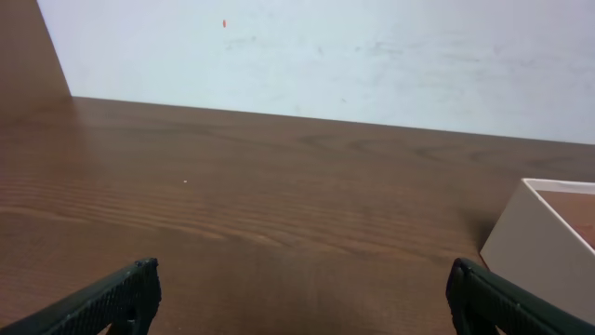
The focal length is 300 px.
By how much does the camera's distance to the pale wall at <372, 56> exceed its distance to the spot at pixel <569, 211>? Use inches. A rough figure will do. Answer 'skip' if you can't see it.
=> My estimate is 10 inches.
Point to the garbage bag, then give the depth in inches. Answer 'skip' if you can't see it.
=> skip
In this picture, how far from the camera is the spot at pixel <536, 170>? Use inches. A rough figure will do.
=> Maybe 20 inches.
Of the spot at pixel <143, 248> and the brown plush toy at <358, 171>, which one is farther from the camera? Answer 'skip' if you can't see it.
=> skip
